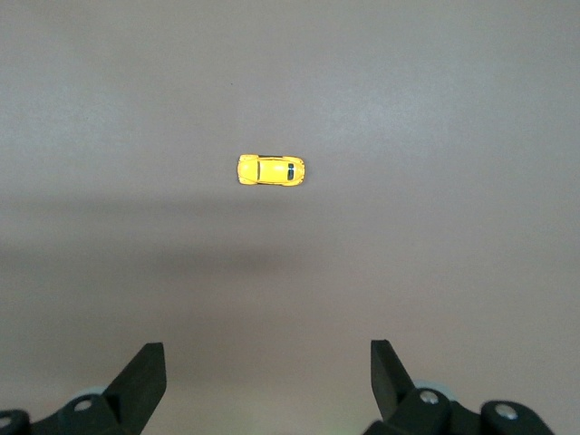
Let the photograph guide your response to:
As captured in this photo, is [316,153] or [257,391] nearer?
[316,153]

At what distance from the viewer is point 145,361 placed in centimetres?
13.4

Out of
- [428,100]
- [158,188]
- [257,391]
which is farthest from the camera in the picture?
[257,391]

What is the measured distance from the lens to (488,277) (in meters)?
0.579

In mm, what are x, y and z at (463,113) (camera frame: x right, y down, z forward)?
(264, -162, 537)

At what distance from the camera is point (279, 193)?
577mm

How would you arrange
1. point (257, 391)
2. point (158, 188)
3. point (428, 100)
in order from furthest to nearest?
point (257, 391)
point (158, 188)
point (428, 100)

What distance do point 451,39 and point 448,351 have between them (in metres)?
0.507

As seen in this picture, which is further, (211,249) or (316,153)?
(211,249)

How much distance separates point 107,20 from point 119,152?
0.205m

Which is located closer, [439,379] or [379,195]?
[379,195]

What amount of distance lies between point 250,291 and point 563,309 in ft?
1.724

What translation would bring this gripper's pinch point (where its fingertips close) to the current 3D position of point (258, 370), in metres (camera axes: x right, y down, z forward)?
(-0.050, 0.215, 0.471)

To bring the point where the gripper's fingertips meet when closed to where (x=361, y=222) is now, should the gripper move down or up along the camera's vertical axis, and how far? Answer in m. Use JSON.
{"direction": "up", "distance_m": 0.054}

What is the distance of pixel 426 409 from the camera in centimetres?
9.9

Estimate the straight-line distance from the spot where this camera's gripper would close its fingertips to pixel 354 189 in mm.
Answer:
433

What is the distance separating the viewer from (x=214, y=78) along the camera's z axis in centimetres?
55.2

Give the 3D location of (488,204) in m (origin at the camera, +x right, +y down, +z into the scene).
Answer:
(0.315, -0.023, 0.558)

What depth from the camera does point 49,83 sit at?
0.569 m

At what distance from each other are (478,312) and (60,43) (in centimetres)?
81.8

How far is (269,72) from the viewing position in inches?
21.45

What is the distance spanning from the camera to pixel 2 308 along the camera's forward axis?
2.107ft

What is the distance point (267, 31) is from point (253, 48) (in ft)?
0.110

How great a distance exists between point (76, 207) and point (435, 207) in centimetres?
60.6

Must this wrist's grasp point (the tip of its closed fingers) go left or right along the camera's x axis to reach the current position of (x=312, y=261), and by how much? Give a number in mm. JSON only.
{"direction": "right", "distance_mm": 45}

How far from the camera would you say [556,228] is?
557mm

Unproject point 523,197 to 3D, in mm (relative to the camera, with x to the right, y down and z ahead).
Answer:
(368, -35, 553)
